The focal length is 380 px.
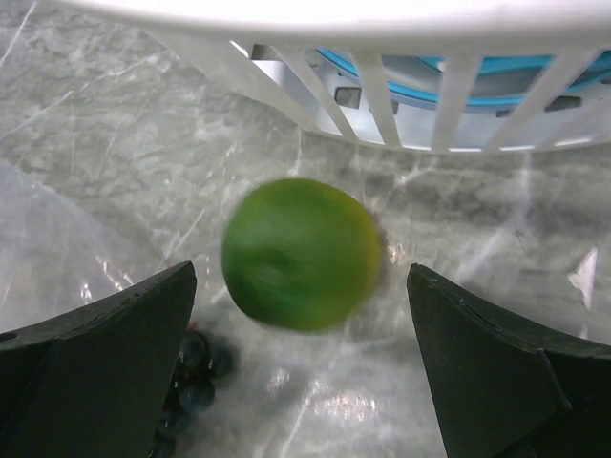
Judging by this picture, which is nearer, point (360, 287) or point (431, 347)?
point (431, 347)

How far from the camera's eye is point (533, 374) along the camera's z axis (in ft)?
0.21

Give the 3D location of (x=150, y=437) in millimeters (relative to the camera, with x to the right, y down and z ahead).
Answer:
(-49, 64, 112)

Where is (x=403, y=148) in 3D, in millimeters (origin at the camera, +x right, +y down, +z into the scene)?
(47, -41, 196)

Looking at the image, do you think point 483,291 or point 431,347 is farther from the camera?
point 483,291

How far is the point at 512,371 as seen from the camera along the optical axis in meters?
0.07

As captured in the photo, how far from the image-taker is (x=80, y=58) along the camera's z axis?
0.28 meters

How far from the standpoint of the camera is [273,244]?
168 millimetres

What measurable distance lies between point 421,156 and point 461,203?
3.3 cm

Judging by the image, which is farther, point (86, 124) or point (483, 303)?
point (86, 124)

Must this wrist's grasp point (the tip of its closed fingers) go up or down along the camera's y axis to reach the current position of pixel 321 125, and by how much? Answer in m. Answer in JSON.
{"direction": "up", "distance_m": 0.072}

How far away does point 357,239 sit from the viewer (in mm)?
177

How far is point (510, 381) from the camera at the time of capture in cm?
7.2

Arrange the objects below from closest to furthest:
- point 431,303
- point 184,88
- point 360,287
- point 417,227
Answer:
point 431,303, point 360,287, point 417,227, point 184,88

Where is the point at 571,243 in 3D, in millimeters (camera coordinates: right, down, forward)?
(125, 8, 179)

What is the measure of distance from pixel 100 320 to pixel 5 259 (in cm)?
26.1

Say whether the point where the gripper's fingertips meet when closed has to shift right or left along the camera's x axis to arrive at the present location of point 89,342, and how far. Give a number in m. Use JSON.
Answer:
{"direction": "left", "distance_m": 0.044}

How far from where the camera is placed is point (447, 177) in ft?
0.65

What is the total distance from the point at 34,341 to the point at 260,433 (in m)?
0.17

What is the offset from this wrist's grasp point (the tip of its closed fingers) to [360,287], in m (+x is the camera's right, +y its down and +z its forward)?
(0.028, 0.010, 0.029)

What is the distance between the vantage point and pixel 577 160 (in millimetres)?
183

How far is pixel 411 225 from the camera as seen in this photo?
201mm

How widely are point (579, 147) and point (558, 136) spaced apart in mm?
29

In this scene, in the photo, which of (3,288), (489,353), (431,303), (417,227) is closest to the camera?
(489,353)

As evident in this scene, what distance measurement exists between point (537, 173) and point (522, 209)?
0.065 feet

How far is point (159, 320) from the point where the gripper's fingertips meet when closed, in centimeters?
5.4

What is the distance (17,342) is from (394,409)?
0.17 m
